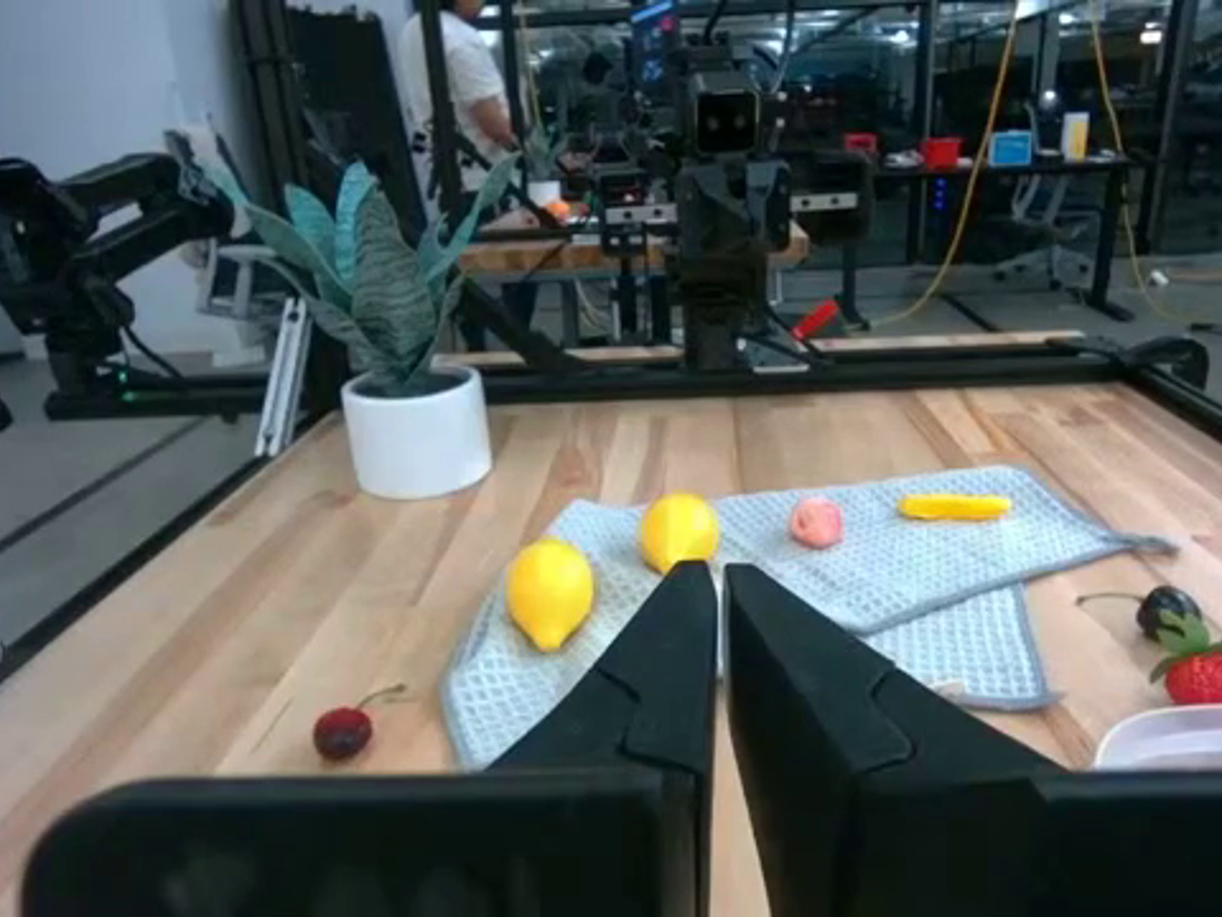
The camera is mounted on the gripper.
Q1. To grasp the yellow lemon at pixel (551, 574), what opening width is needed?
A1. Just about 4.4 cm.

